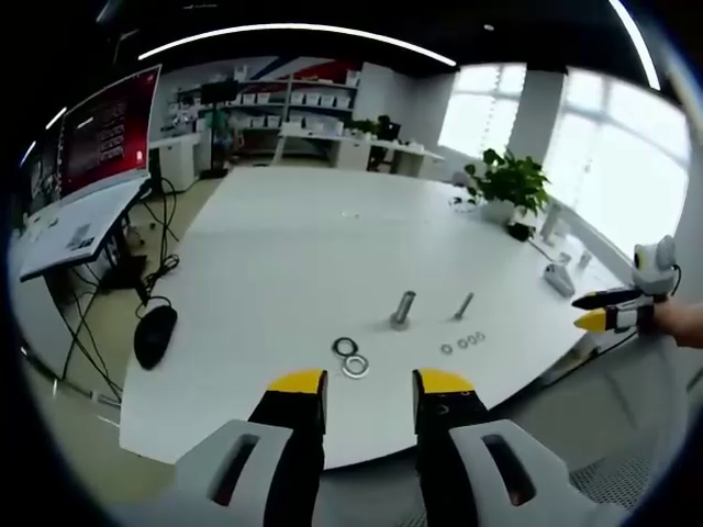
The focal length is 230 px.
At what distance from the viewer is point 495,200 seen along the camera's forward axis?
0.898m

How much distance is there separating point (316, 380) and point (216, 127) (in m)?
4.071

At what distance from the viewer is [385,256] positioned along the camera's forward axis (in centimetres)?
52.7

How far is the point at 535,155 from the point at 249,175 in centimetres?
287.9

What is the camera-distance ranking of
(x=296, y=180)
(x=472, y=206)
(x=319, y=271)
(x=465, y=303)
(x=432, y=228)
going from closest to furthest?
(x=465, y=303) < (x=319, y=271) < (x=432, y=228) < (x=296, y=180) < (x=472, y=206)

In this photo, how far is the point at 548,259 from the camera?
77.3 centimetres

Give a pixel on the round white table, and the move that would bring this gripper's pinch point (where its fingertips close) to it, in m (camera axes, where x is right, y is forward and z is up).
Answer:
(286,253), offset (-0.166, 0.344, 0.083)

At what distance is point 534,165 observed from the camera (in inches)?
29.27

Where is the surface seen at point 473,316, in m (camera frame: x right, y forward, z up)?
(0.210, 0.414, -0.094)

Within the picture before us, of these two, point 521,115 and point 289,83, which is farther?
point 289,83

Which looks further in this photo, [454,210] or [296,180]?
[454,210]

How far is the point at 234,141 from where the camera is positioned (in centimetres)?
339.0

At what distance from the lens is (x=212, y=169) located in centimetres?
300.6

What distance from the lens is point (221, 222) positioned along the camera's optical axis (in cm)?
52.4

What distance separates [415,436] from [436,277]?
344mm

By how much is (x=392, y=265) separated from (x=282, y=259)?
0.232m

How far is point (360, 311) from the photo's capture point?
379 mm

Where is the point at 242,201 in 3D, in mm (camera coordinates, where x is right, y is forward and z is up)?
(-392, 641, 212)
